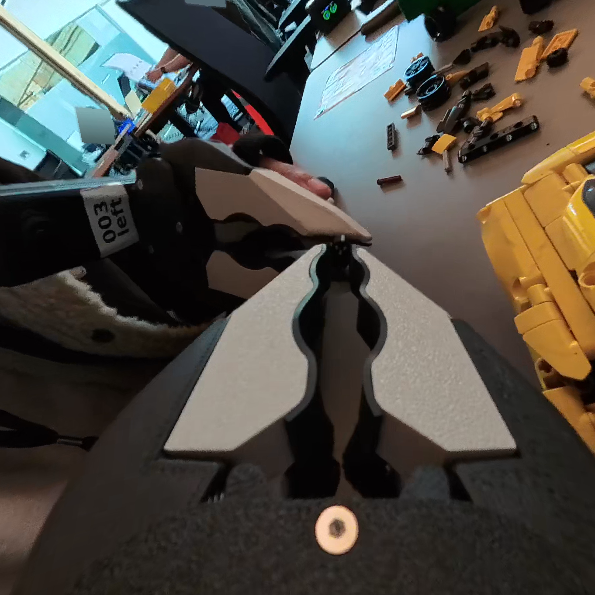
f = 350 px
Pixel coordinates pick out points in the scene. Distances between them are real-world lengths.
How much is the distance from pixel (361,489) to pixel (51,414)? roughly 10 inches
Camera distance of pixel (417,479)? roughly 2 inches
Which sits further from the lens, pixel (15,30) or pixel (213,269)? pixel (15,30)
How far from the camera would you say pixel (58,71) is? roughly 200 inches
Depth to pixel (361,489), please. roughly 7 inches
